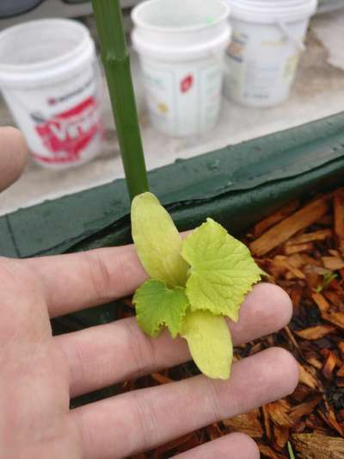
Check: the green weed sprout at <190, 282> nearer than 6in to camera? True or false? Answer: false
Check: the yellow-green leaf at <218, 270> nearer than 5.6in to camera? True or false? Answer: false
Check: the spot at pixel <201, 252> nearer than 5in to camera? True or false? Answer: false
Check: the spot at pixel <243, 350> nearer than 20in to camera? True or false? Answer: true
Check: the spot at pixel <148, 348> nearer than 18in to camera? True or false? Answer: true
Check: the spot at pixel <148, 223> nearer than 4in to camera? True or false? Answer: false
